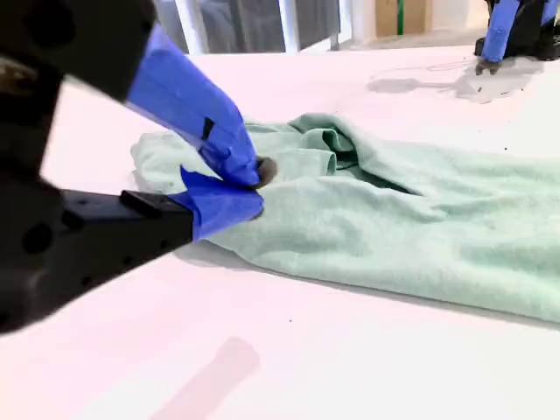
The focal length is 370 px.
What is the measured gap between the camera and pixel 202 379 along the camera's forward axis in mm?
130

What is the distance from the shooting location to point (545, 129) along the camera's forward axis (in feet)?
0.956

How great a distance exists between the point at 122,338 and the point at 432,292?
12.3cm

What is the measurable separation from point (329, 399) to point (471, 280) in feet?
0.237

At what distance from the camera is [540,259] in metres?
0.153

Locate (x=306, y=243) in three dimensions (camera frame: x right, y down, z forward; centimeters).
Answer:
(0.3, 2.1, 17.5)

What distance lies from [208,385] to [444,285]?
9.4cm

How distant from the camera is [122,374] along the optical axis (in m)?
0.136

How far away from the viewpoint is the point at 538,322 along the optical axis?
0.440ft

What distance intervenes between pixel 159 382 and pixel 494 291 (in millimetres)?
125

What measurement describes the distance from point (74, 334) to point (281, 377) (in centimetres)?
9.0

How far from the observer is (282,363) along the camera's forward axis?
13.1 centimetres

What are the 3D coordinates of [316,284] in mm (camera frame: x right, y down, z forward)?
(7, 40, 163)

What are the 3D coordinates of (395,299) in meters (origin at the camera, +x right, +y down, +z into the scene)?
(0.038, 0.043, 0.150)

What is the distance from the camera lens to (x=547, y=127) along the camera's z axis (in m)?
0.296

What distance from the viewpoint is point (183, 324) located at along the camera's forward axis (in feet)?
0.504

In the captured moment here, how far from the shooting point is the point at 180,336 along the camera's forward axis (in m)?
0.148
